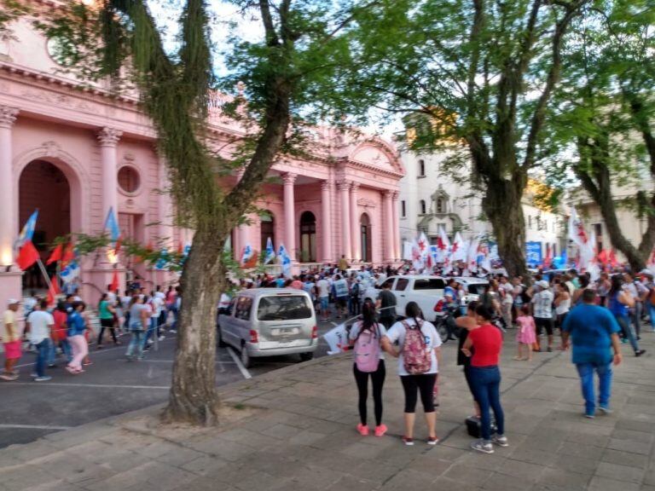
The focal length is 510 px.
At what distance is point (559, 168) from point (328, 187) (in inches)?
741

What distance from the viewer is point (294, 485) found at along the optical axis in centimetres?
469

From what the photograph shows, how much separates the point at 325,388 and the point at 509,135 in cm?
827

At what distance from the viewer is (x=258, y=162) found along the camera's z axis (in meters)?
7.19

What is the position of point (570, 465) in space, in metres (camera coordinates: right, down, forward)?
(2.36, 2.14, 4.94)

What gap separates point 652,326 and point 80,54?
1487cm

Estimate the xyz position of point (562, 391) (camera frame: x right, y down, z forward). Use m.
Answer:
(3.53, 2.20, 7.65)

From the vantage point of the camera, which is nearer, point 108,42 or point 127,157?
point 108,42

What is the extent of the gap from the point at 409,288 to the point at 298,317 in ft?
17.9

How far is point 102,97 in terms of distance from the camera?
64.7ft

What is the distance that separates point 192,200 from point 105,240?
3.93 ft

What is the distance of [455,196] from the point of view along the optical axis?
4666 centimetres

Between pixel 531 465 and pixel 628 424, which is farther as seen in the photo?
pixel 628 424

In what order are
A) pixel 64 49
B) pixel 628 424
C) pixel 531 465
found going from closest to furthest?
pixel 531 465 < pixel 628 424 < pixel 64 49

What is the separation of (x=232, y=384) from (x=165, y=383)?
159 cm

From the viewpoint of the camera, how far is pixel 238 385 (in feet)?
28.3

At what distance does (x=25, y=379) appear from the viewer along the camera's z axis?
9938 mm

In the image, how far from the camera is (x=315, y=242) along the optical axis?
3531 centimetres

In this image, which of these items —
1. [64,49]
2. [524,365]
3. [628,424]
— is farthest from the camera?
[524,365]

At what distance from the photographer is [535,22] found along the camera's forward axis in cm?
1234

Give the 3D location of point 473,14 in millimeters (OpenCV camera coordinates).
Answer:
(3596, -5672, 12516)

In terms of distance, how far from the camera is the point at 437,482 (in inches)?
184

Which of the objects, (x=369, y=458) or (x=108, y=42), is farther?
(x=108, y=42)
